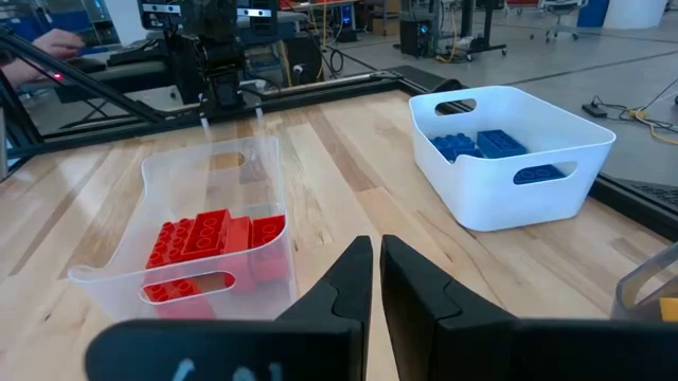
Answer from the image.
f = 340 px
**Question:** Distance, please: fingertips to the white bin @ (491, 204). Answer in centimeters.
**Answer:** 23.3

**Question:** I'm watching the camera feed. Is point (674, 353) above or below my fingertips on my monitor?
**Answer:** below

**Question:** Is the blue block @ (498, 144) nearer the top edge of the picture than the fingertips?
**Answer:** yes

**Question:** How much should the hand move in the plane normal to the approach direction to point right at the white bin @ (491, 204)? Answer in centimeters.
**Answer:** right: 12.2 / down: 6.4

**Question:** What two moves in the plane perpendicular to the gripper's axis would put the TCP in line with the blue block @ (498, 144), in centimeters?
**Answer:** right: 17.8 / down: 3.8

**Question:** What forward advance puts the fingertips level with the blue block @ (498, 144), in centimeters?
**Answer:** 31.3

